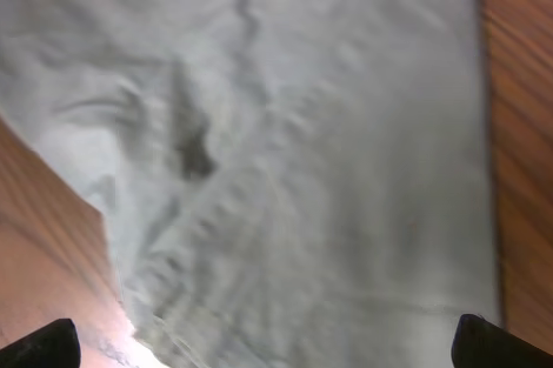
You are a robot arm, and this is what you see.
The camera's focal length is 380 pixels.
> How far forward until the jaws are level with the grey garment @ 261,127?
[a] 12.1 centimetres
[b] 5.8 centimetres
a
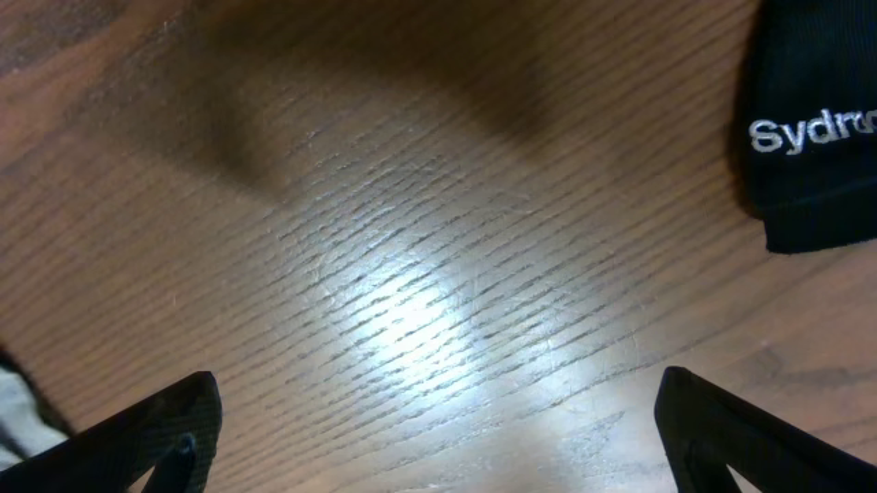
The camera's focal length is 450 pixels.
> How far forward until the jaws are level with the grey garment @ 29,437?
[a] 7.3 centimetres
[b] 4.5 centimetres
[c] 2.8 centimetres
b
